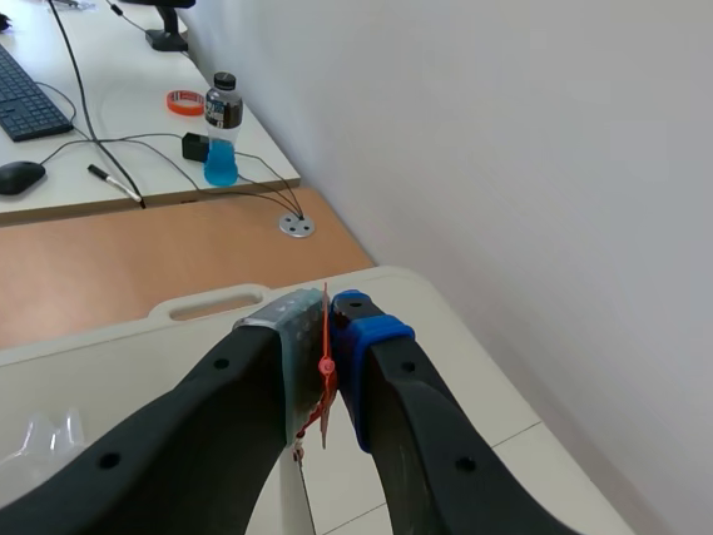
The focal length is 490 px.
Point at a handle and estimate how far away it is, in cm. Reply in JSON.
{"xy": [196, 306], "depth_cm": 54.6}
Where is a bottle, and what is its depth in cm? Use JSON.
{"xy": [223, 100], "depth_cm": 89.9}
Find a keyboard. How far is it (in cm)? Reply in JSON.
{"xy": [16, 103], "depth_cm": 101.7}
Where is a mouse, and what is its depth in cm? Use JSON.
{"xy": [9, 181], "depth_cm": 85.5}
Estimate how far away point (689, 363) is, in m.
0.55
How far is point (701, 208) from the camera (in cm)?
50.3
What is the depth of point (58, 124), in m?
1.00
